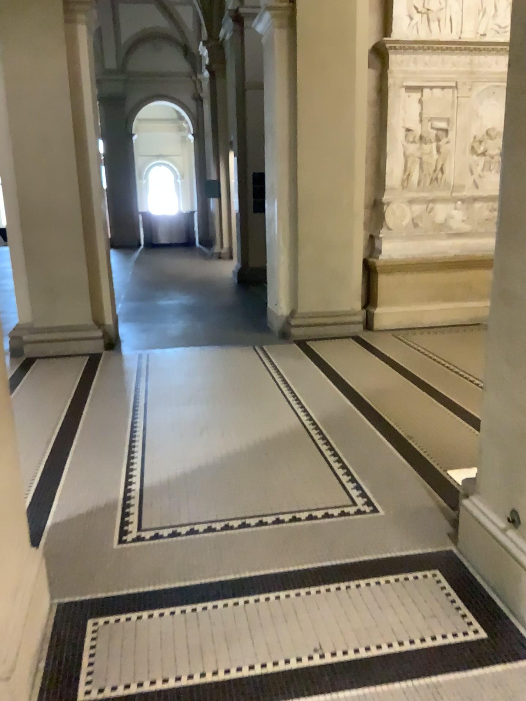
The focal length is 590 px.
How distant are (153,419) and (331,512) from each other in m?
1.63

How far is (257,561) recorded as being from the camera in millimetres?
2451

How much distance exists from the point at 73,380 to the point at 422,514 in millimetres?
3236

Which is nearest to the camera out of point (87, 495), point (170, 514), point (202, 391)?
point (170, 514)

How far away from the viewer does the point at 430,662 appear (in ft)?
6.25

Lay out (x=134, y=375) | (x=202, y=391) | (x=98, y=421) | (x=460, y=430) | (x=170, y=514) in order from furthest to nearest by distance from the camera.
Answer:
(x=134, y=375), (x=202, y=391), (x=98, y=421), (x=460, y=430), (x=170, y=514)

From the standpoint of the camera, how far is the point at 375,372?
4883 mm

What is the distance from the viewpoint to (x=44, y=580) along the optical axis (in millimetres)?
2113

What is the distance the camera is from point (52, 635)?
2.04 metres

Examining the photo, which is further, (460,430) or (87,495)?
(460,430)

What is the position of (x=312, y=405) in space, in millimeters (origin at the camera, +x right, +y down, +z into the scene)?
(360, 446, 4199)

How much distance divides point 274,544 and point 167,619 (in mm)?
598

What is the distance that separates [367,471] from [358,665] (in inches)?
54.3

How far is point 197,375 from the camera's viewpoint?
16.0 ft

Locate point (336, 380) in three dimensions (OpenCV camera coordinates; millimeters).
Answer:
(601, 303, 4707)

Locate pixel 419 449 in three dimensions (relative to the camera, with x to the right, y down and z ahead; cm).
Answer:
(92, 63, 346)

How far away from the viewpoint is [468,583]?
228cm

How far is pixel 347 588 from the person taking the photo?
226 cm

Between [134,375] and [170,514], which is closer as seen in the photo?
[170,514]

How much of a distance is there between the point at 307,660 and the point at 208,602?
17.9 inches

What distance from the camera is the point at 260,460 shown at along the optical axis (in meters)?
3.37

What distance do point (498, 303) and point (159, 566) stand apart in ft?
5.52
